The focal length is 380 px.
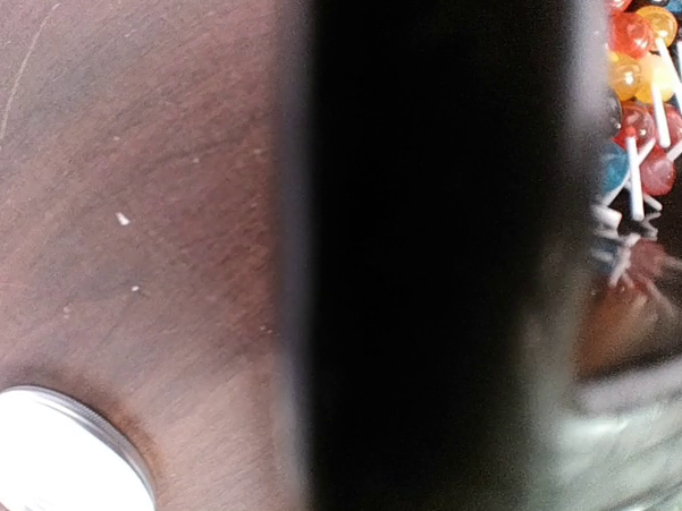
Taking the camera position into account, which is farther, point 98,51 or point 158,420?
point 158,420

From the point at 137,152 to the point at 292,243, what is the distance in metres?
0.05

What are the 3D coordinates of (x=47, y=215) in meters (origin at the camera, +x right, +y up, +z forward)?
(-0.094, 0.013, 0.097)

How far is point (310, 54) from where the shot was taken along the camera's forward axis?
0.10 m

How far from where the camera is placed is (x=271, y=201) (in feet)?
0.36

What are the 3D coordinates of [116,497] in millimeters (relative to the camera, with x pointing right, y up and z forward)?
(-96, -101, 119)

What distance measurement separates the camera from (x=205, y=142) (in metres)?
0.10

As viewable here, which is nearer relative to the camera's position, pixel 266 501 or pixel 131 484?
pixel 131 484

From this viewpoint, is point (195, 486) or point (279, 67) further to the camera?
point (195, 486)

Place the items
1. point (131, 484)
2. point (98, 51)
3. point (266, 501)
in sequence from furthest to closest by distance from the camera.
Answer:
1. point (266, 501)
2. point (131, 484)
3. point (98, 51)

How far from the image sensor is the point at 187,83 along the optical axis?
0.10 meters

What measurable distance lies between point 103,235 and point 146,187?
0.068 feet

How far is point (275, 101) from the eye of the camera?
0.10 m

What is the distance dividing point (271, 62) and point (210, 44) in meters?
0.02

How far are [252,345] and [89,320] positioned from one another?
0.186ft

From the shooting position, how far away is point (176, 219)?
105 mm

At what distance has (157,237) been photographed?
0.10 meters

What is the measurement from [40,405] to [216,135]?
11.1 cm

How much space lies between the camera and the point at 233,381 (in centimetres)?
11.9

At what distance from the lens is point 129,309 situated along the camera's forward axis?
10.8 cm

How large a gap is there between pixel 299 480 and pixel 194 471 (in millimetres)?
41

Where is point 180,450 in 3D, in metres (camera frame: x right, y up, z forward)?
(-0.060, -0.072, 0.122)

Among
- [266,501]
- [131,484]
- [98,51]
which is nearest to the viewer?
[98,51]
